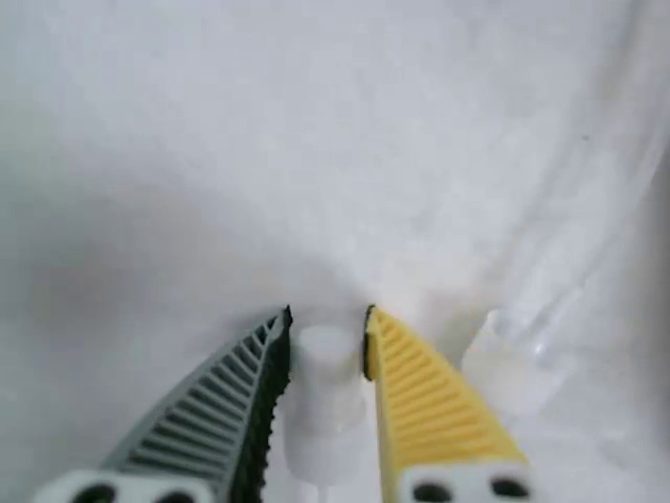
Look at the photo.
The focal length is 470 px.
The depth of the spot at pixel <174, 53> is 10 centimetres.
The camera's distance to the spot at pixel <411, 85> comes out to 10 centimetres.
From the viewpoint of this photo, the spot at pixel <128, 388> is 14 centimetres away.
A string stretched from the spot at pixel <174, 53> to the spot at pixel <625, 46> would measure 10 centimetres.
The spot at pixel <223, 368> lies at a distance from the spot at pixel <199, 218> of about 4 centimetres.
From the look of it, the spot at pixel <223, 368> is 10 centimetres from the camera.
